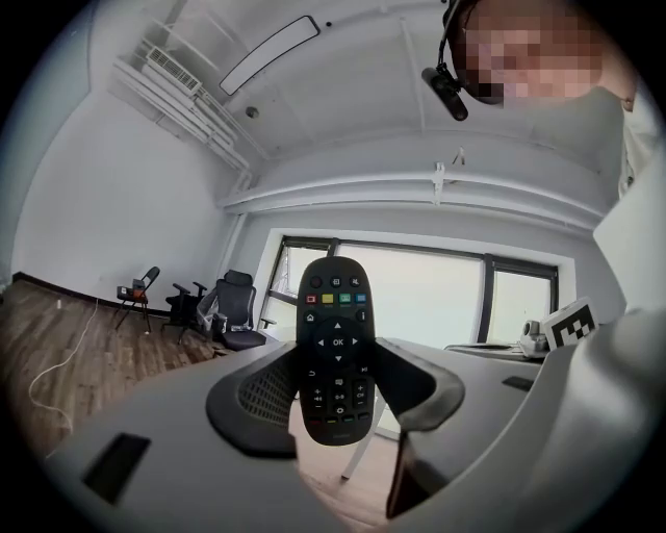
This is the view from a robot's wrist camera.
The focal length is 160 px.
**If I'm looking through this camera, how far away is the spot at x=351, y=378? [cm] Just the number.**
10

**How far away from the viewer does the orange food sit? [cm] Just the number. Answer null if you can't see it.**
null

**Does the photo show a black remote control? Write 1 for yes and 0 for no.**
1

